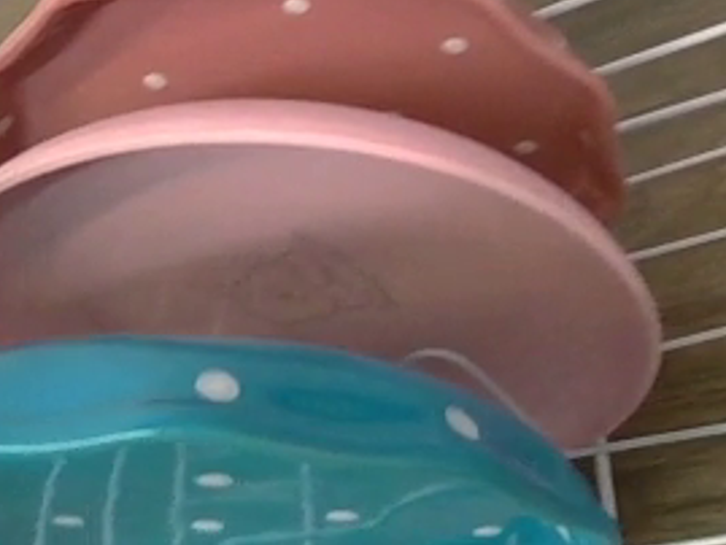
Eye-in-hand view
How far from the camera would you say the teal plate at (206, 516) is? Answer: approx. 0.251m
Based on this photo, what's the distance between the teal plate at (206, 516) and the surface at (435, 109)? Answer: approx. 0.116m
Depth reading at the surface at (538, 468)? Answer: approx. 0.209m
